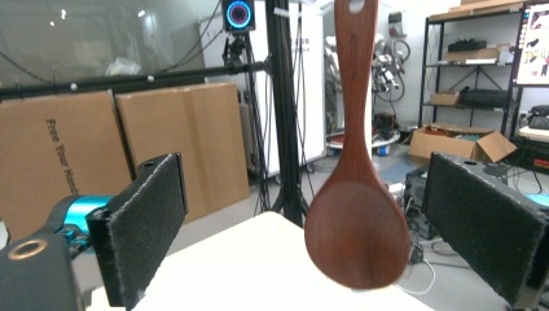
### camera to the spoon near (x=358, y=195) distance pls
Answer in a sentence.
That's 0.2 m.

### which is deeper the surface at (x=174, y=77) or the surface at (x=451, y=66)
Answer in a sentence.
My answer is the surface at (x=451, y=66).

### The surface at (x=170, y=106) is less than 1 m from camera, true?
No

